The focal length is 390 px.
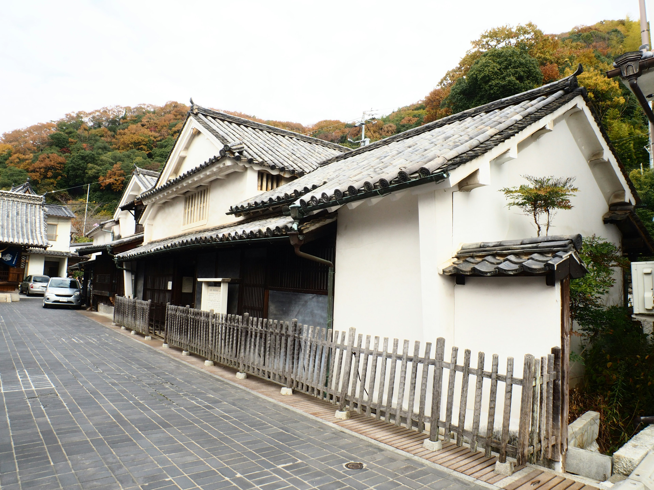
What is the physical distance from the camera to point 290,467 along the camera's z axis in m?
4.17

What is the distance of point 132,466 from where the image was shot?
408 cm

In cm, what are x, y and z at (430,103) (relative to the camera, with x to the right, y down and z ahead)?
(832, -1145, 3164)

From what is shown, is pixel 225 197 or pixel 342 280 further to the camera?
pixel 225 197

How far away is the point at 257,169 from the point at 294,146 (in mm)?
3811

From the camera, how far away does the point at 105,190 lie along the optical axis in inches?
1923

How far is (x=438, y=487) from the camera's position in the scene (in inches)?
151

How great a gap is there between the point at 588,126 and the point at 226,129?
35.8ft

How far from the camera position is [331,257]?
7.85 m

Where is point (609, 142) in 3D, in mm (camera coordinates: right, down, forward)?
(6623, -2398, 9195)

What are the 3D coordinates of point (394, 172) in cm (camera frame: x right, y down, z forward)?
(101, -108, 589)

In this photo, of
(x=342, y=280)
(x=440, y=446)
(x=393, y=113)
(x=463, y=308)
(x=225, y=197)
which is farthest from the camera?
(x=393, y=113)

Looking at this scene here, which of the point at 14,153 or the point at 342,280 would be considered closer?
the point at 342,280

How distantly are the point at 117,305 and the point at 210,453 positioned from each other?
14606 mm

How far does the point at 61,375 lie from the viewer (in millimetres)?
7977

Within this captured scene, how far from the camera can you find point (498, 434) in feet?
16.0

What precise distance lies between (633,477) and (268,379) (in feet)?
19.1

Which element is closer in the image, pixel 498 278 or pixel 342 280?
pixel 498 278

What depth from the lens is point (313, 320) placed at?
8.16 meters

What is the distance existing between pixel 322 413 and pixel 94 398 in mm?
3811

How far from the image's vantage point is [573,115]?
8.15 metres

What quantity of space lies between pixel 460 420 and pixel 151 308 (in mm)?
12523

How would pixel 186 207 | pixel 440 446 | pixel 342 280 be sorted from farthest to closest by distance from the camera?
1. pixel 186 207
2. pixel 342 280
3. pixel 440 446
